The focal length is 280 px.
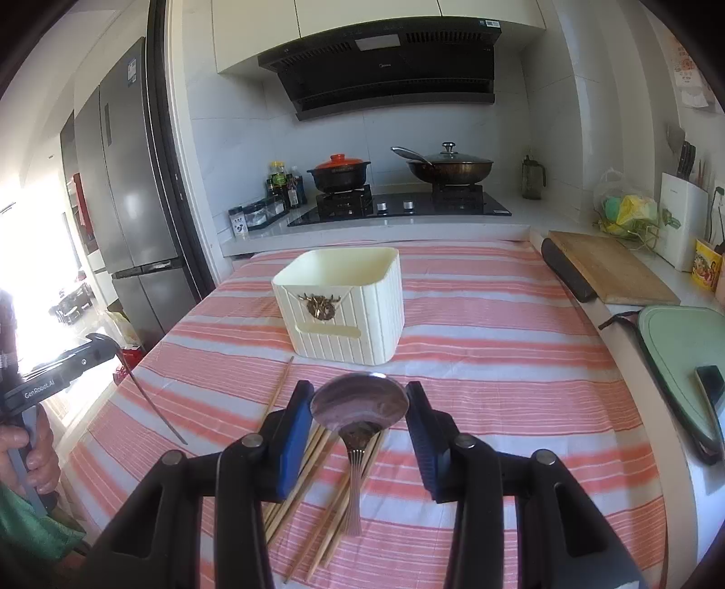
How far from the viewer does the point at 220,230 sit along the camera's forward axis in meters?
0.915

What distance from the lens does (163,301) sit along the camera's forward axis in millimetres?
1105

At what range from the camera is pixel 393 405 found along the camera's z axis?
0.375ft

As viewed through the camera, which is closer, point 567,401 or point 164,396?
point 567,401

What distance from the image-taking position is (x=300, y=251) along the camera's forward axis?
2.735 ft

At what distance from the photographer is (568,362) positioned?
306mm

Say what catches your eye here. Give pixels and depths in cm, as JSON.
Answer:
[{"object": "striped cloth", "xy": [499, 363], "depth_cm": 34.0}]

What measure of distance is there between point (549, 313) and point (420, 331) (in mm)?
240

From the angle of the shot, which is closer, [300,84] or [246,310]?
[246,310]

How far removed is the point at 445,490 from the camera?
6.2 centimetres

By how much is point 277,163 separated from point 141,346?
1474 millimetres

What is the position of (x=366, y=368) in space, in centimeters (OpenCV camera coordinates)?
(1.2, 7.5, 38.0)

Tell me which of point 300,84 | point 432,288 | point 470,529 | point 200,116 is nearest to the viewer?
point 470,529

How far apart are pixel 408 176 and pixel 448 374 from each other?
1.100 metres

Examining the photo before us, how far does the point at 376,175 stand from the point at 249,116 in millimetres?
677

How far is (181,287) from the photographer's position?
3.299ft

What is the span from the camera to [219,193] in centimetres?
88.0

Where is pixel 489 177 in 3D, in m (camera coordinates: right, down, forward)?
(0.602, -0.622, 1.067)
